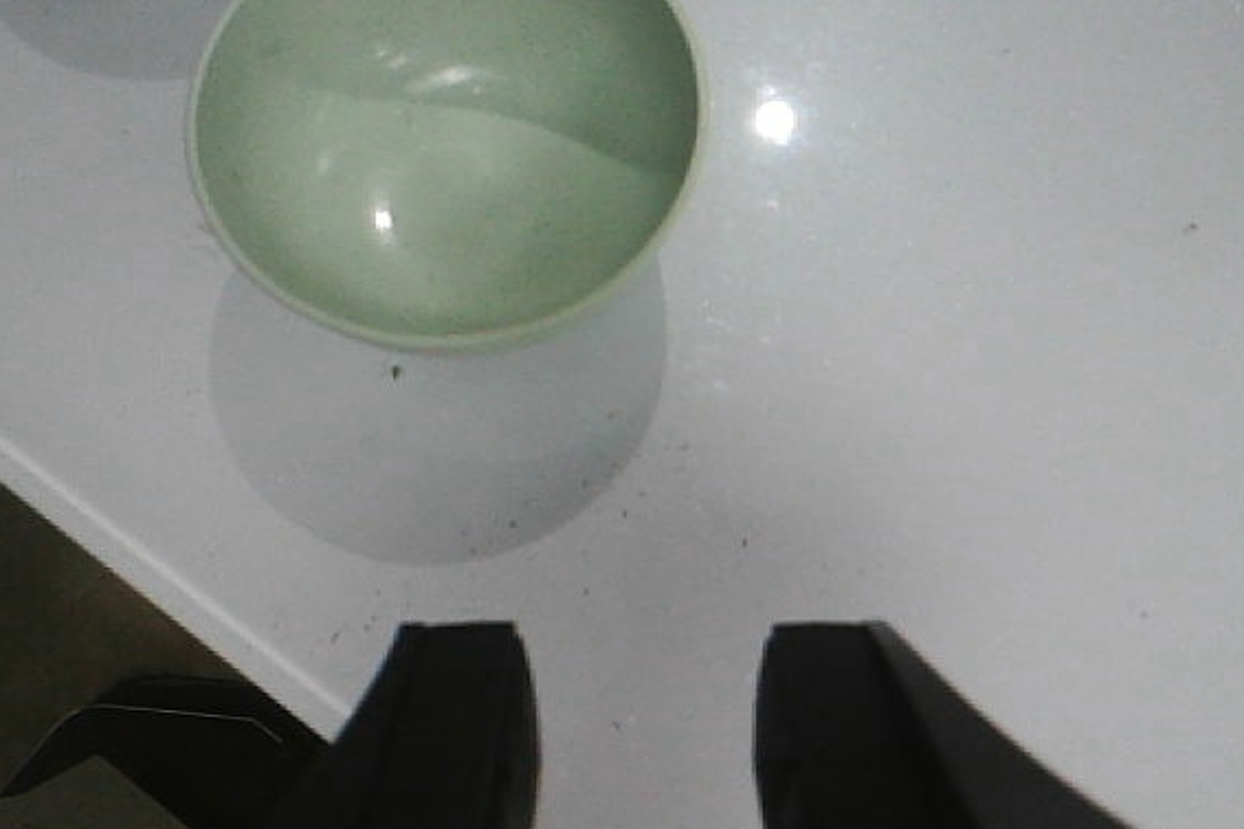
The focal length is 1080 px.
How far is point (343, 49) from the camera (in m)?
0.314
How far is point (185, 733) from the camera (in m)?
0.914
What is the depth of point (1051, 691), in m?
0.296
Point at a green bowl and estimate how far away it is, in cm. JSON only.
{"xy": [442, 122], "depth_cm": 34.2}
